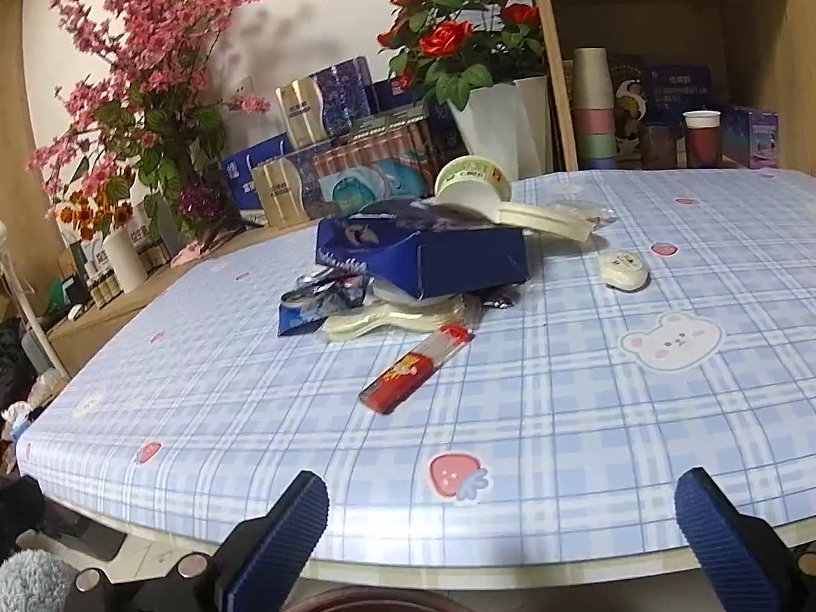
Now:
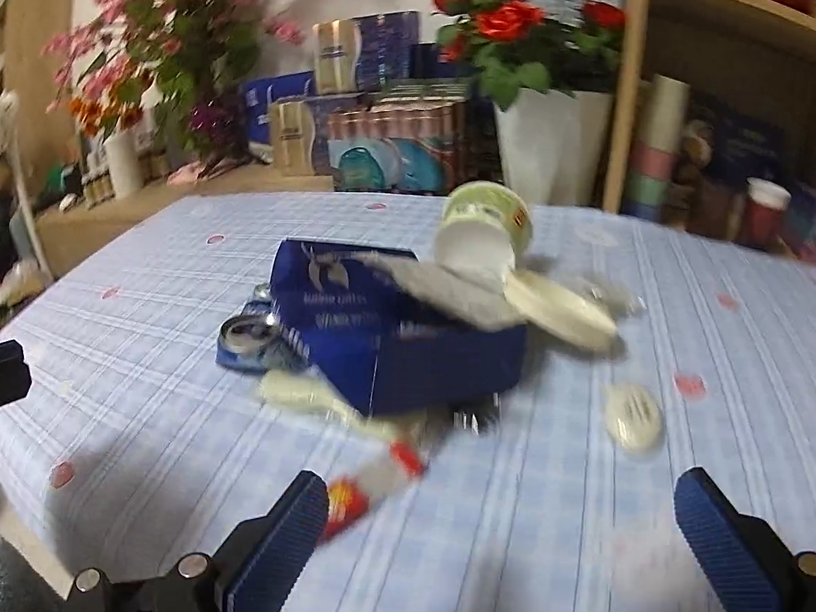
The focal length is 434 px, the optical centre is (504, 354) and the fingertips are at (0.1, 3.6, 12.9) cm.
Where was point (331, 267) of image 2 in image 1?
[362, 232]
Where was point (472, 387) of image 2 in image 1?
[493, 274]
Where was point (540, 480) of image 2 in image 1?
[562, 320]
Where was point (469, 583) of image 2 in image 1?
[526, 388]
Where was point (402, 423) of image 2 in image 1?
[446, 311]
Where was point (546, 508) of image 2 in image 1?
[572, 333]
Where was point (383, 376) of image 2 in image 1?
[426, 261]
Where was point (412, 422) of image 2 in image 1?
[454, 309]
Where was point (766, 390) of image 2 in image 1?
[732, 242]
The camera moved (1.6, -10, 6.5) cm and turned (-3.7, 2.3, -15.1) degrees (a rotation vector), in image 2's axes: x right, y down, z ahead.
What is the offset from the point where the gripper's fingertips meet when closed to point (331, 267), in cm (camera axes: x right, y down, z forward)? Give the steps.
Match in image 1: (362, 232)
Lens distortion: too large to triangulate
Depth ≈ 26.1 cm
Right of the camera ≈ -11.2 cm
Down from the camera ≈ -5.6 cm
Offset = (right, down, depth) - fingertips = (-11.2, -5.6, 26.1) - (0.1, 3.6, 12.9) = (-11.3, -9.2, 13.2) cm
Would the fingertips close on that exact spot? no
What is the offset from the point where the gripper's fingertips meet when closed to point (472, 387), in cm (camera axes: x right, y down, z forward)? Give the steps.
Match in image 1: (493, 274)
Lens distortion: small
Without the rotation = (493, 274) rotated by (3.7, -2.3, 15.1) degrees = (501, 242)
Parallax in y = 242 - 387 = -145 px
Pixels from centre = 242 - 354 = -112 px
Depth = (focal length · move down - pixels from centre · move ahead) / parallax = (434 · (-10) - (-112) · 6.5) / (-145) = (-4340 - (-728)) / (-145) = -3612 / (-145) = 24.9 cm
Right of the camera = (x - centre x) · depth / focal length = (472 - 504) · 24.9 / 434 = -1.8 cm
Down from the camera = (y - centre y) · depth / focal length = (387 - 354) · 24.9 / 434 = 1.9 cm
Offset = (right, down, depth) - fingertips = (-1.8, 1.9, 24.9) - (0.1, 3.6, 12.9) = (-1.9, -1.7, 12.0) cm
Would the fingertips close on that exact spot? no
